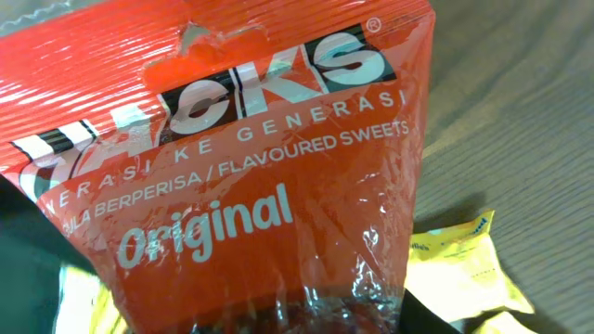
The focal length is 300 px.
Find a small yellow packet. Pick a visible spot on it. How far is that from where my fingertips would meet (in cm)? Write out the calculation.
Where the fingertips would meet: pixel (293, 276), depth ≈ 9.5 cm
Small yellow packet: pixel (458, 282), depth ≈ 17.1 cm
Forward = object depth - fingertip depth = 17.1 - 9.5 = 7.6 cm
Right of the fingertips ≈ 9.5 cm
Down from the fingertips ≈ 3.2 cm
Total distance = √(forward² + right² + down²) = √(7.6² + 9.5² + 3.2²) = 12.6 cm
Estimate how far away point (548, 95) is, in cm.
18.4
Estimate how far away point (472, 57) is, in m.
0.19
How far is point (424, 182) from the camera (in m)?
0.20
